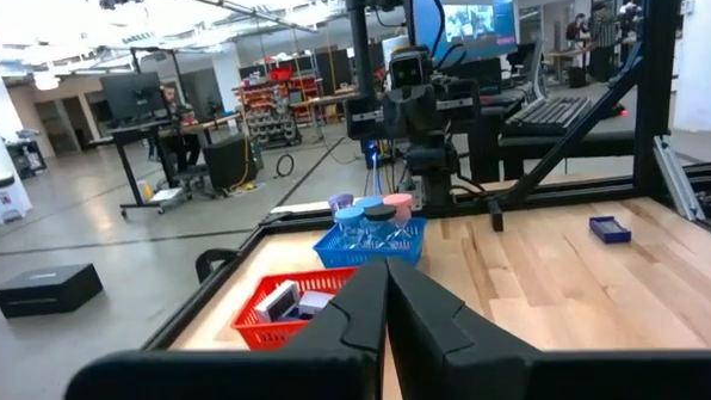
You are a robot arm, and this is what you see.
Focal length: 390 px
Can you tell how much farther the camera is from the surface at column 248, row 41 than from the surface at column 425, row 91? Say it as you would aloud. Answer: Three hundred eighty-seven centimetres
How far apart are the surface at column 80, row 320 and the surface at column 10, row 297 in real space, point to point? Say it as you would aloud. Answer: Fifty-seven centimetres
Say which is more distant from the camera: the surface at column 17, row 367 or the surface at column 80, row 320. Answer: The surface at column 80, row 320
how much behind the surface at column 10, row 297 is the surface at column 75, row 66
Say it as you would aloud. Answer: Two hundred eight centimetres
